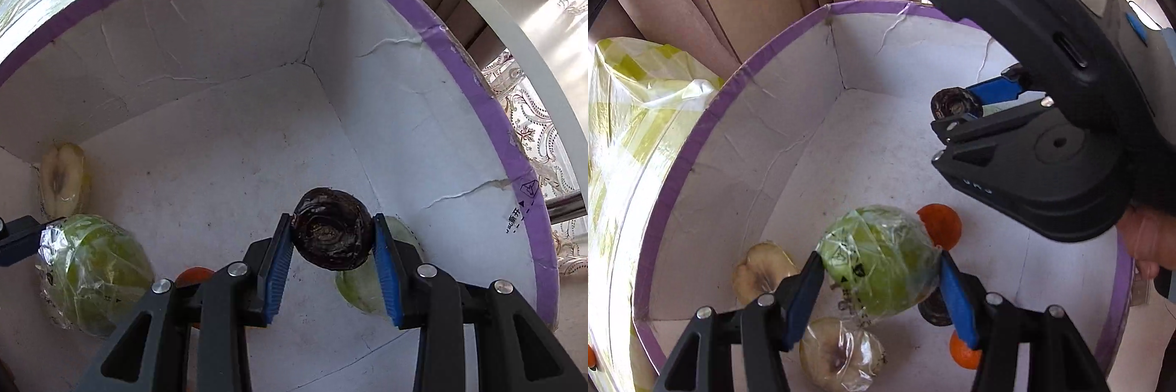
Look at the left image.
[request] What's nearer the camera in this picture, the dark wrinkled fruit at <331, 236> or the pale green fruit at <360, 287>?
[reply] The dark wrinkled fruit
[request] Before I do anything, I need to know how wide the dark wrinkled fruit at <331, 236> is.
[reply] About 3.9 centimetres
